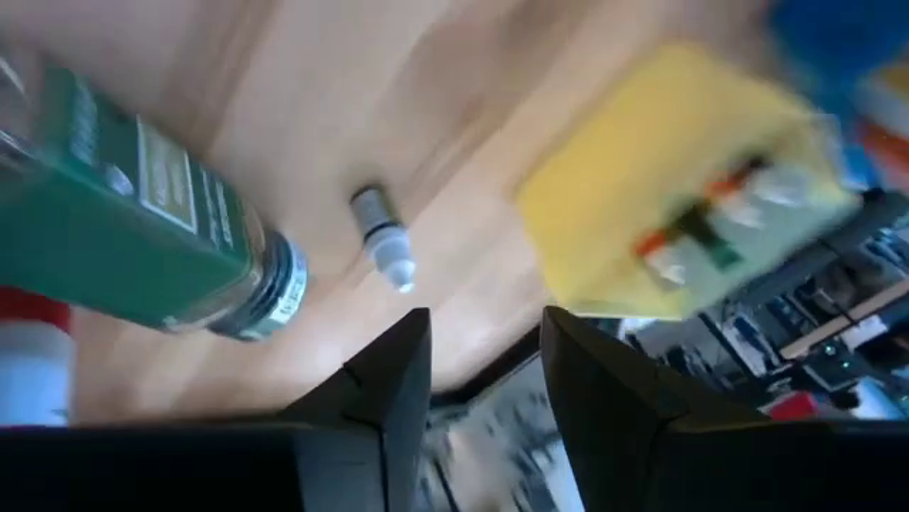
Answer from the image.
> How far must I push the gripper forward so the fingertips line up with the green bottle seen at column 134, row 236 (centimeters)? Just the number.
2.1
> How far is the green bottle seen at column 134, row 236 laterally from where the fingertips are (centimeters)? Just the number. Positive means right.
-9.6
